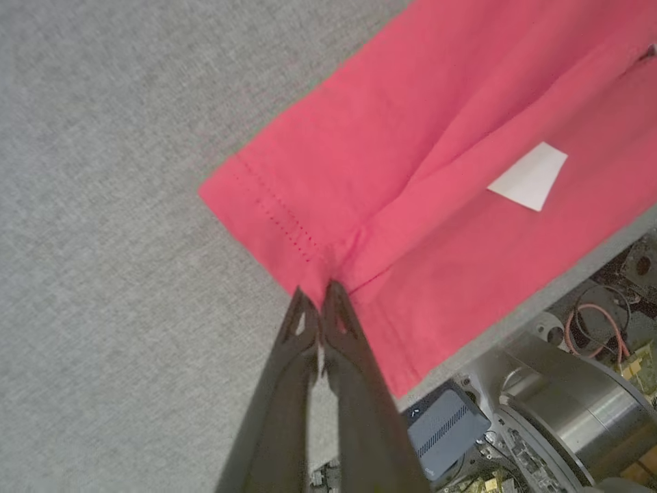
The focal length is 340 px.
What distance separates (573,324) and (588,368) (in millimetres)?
109

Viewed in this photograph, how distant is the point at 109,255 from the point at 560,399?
0.405 meters

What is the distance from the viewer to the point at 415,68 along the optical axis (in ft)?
0.411

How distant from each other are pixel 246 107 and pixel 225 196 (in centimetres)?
3.2

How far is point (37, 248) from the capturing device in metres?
0.113

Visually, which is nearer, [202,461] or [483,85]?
[483,85]

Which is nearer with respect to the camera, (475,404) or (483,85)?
(483,85)

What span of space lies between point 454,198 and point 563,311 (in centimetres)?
40.5

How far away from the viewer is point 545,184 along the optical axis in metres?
0.145

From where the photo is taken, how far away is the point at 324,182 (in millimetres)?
127

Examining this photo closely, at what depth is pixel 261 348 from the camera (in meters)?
0.141

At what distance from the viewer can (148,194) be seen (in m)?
0.117

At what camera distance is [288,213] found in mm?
127

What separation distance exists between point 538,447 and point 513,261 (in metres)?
0.277

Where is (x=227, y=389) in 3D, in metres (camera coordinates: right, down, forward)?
(-0.044, 0.063, 0.142)

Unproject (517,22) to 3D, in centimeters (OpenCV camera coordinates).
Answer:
(7.1, -8.4, 12.8)

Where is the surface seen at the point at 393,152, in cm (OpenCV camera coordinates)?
(2.5, -3.6, 13.0)

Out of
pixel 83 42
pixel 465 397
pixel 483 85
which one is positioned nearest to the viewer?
pixel 83 42

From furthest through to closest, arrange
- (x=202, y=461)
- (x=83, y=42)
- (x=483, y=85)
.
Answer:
(x=202, y=461)
(x=483, y=85)
(x=83, y=42)

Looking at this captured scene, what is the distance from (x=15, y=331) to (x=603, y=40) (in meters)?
0.255

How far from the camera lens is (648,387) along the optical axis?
0.465 metres

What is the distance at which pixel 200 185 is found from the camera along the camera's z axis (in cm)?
12.0

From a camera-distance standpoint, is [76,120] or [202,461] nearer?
[76,120]
